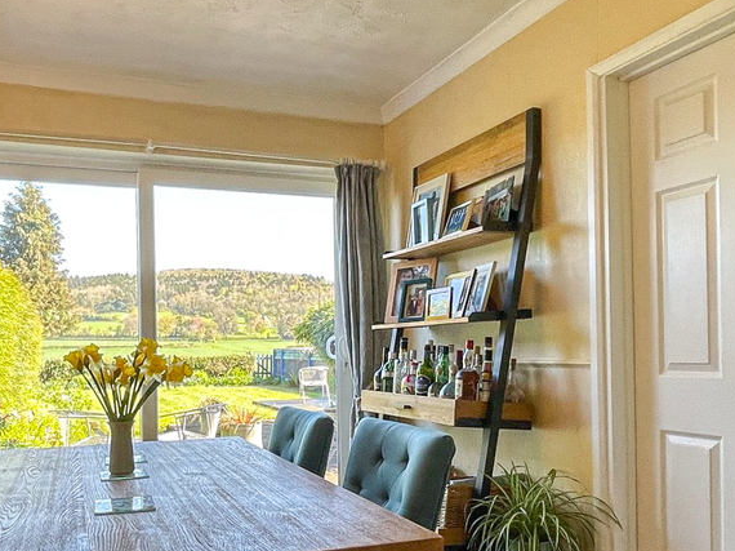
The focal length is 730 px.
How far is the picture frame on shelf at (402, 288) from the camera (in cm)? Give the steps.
Opposite edges: (415, 260), (406, 318)
Actual size ~ 32.2 cm
Apparent size = sqrt((415 - 406)**2 + (318 - 260)**2) = 59 px
Distance from the camera = focal length * actual size / apparent size = 730 * 32.2 / 59 = 398.4 cm
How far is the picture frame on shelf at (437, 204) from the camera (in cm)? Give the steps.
Opposite edges: (433, 177), (422, 242)
Actual size ~ 32.7 cm
Apparent size = sqrt((433 - 422)**2 + (242 - 177)**2) = 66 px
Distance from the camera = focal length * actual size / apparent size = 730 * 32.7 / 66 = 361.7 cm
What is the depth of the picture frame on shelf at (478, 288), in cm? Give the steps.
Opposite edges: (486, 261), (475, 314)
Actual size ~ 23.7 cm
Apparent size = sqrt((486 - 475)**2 + (314 - 261)**2) = 54 px
Distance from the camera = focal length * actual size / apparent size = 730 * 23.7 / 54 = 320.4 cm
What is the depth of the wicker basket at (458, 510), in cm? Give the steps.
Opposite edges: (459, 476), (450, 545)
Actual size ~ 28.4 cm
Apparent size = sqrt((459 - 450)**2 + (545 - 476)**2) = 70 px
Distance from the camera = focal length * actual size / apparent size = 730 * 28.4 / 70 = 296.2 cm
